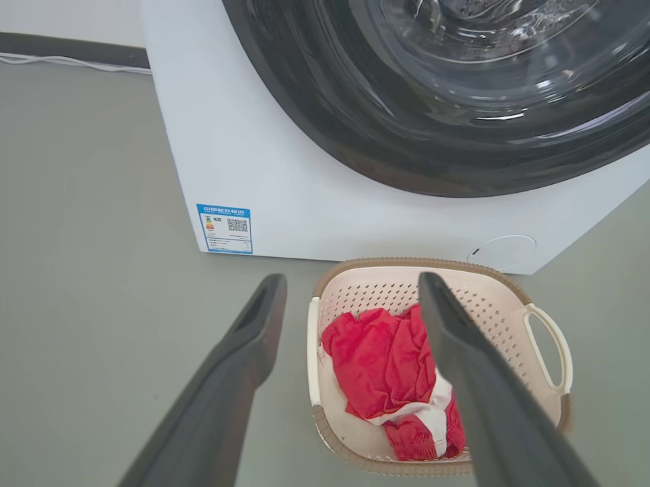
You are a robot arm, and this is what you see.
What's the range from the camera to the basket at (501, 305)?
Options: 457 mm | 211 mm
457 mm

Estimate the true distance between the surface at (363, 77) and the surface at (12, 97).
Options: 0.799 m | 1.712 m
0.799 m

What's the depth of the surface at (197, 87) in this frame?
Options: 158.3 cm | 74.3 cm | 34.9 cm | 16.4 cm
34.9 cm

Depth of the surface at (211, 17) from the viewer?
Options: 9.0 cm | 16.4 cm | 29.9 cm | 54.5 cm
29.9 cm

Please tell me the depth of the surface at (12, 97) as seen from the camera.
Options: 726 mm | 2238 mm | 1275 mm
726 mm

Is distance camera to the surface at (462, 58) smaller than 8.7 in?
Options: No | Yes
No

